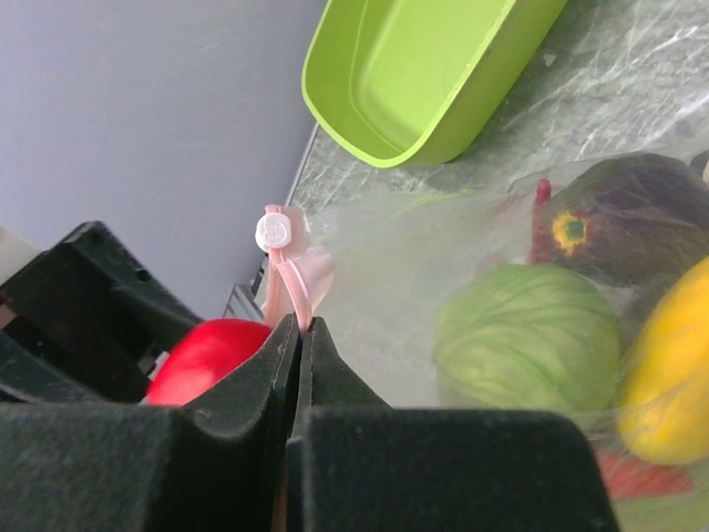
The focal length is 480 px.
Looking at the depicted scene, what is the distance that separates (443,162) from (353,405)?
440 millimetres

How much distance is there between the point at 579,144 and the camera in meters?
0.40

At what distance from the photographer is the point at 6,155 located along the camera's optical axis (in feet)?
1.86

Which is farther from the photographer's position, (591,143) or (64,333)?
(591,143)

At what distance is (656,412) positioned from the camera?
0.24 metres

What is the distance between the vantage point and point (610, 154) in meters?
0.38

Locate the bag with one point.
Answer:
(464,245)

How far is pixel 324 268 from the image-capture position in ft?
0.51

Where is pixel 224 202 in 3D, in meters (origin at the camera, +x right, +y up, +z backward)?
(-0.208, 0.101, -0.750)

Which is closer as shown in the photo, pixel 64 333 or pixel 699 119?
pixel 64 333

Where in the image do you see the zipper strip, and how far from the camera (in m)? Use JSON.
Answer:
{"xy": [293, 283], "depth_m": 0.146}

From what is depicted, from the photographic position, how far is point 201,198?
2.386ft

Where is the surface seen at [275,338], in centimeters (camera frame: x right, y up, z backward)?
(-2.0, -1.8, -11.9)

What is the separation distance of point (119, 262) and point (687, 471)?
12.27 inches

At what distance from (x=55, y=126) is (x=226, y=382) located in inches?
25.27

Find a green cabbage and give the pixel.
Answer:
(528, 336)

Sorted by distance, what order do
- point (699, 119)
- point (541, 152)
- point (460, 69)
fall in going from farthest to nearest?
point (460, 69) → point (541, 152) → point (699, 119)

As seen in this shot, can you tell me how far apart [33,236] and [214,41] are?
36.4cm

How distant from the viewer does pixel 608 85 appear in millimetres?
389

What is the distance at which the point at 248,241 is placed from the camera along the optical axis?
2.635 ft
